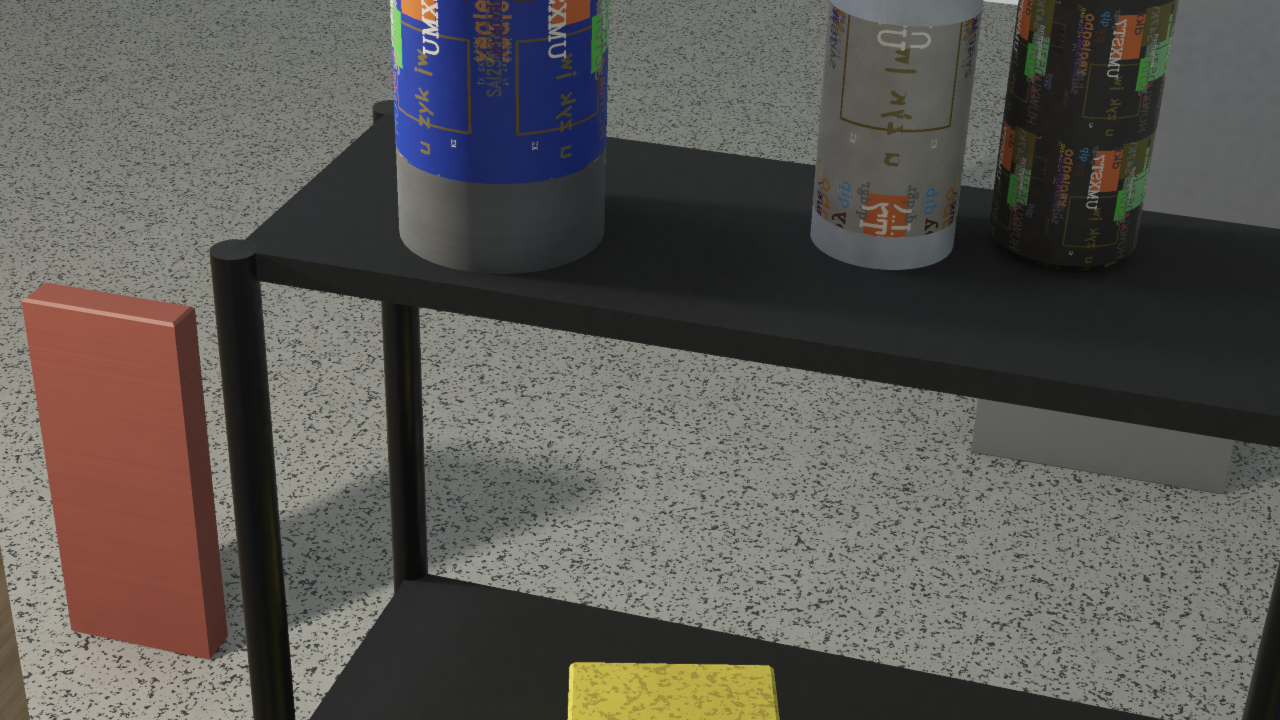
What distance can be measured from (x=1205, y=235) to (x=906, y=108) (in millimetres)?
166

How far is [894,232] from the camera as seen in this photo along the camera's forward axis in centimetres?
76.5

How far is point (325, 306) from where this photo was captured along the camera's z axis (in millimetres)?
3575

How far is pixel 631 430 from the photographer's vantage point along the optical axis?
320.8 cm

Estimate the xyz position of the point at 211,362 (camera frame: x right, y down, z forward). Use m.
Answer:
(-0.778, 0.005, 3.373)

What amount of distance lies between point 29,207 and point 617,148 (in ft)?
10.870

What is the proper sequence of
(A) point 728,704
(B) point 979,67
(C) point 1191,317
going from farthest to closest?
1. (B) point 979,67
2. (A) point 728,704
3. (C) point 1191,317

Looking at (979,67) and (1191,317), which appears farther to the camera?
(979,67)

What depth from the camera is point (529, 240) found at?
75.6 centimetres

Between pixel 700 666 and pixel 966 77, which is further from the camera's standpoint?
pixel 700 666

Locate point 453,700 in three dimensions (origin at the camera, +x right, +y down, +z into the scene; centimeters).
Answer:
(-9.6, 17.5, 95.5)

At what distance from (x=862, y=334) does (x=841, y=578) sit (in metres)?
2.162

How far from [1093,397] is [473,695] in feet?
1.314

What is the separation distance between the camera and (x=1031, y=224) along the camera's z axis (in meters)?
0.766

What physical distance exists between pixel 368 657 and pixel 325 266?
29.5cm

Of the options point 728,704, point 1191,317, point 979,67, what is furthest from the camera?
point 979,67

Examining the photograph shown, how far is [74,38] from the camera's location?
4835 mm

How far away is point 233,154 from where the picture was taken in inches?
165.46

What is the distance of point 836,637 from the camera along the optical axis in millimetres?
2718

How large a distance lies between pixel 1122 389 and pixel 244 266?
13.98 inches

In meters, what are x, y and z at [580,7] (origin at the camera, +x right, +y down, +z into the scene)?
(-0.023, -0.137, 0.721)

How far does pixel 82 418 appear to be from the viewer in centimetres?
248.1
